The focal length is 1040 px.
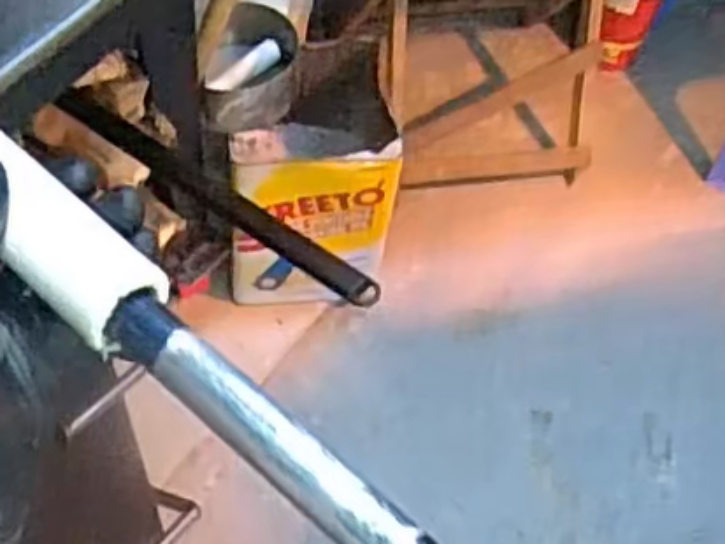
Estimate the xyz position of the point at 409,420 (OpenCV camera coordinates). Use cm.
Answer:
(7.2, 23.1, 163.6)

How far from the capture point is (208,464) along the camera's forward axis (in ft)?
5.088

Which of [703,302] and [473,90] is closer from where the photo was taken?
[703,302]

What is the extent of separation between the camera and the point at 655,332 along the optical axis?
1711 mm

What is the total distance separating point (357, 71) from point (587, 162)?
1.825ft

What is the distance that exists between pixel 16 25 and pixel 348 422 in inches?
49.92

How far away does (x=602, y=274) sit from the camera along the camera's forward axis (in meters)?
1.775

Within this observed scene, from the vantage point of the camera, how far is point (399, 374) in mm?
1654

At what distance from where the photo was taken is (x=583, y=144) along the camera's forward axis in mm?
1889

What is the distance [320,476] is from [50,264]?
0.358 ft

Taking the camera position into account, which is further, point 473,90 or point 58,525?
point 473,90

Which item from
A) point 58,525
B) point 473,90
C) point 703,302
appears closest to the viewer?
point 58,525

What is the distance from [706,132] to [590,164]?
0.924ft

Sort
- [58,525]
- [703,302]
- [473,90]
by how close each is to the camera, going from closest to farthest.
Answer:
[58,525] → [703,302] → [473,90]

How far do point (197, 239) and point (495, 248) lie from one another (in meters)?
0.576

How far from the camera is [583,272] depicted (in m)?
1.770

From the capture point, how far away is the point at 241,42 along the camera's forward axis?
4.494 feet

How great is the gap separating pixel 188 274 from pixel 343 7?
0.610m

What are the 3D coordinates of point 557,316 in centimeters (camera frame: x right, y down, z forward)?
(30.9, 7.1, 169.8)

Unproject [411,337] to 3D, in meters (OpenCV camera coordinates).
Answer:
(0.076, 0.104, 1.667)

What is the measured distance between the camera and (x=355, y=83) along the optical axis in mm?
1532

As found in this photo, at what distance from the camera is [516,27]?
2.159 meters
